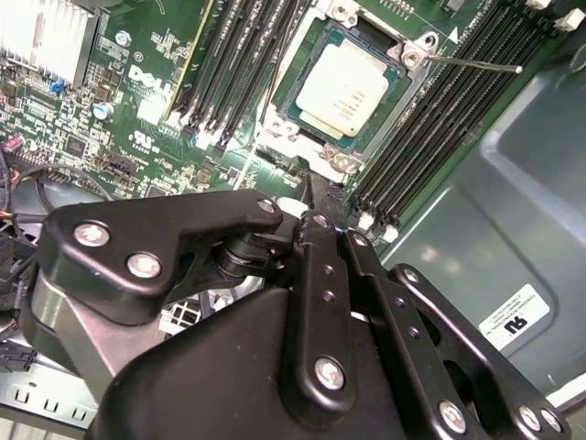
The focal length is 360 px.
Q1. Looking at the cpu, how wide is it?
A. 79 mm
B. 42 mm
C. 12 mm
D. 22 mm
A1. B

